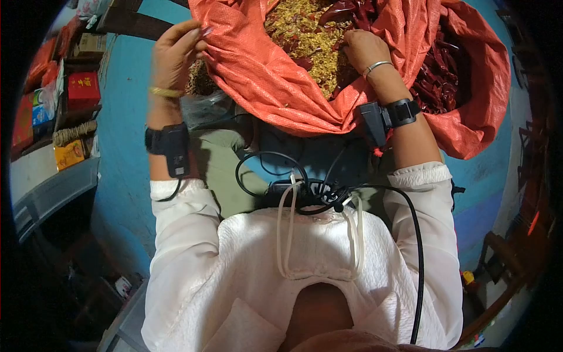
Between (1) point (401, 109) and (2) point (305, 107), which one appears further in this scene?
(2) point (305, 107)

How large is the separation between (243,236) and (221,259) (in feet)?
0.180

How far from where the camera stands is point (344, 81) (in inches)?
12.12

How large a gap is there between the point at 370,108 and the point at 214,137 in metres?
0.319

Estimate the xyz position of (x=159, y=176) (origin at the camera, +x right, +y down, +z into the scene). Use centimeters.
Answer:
(-18.2, 0.8, 21.6)

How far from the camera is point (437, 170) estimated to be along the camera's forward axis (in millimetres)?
191

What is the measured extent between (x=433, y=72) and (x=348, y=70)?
0.729 feet

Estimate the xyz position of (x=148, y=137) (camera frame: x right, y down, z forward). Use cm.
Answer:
(-19.4, -4.8, 19.9)

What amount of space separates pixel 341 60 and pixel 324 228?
0.299 meters

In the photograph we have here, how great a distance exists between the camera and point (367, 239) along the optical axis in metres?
0.214

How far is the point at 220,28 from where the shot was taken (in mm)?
196

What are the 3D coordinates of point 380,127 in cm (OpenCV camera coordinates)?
(14.1, -6.5, 23.9)

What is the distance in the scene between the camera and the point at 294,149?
695 mm

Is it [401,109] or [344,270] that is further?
[401,109]

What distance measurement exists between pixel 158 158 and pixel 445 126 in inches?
19.61

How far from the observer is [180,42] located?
15.0cm

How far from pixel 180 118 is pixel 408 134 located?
1.100 ft

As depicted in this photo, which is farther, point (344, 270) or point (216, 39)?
point (216, 39)

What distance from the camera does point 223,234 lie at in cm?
20.9

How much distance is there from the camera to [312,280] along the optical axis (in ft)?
0.505

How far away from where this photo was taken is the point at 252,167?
71.0cm
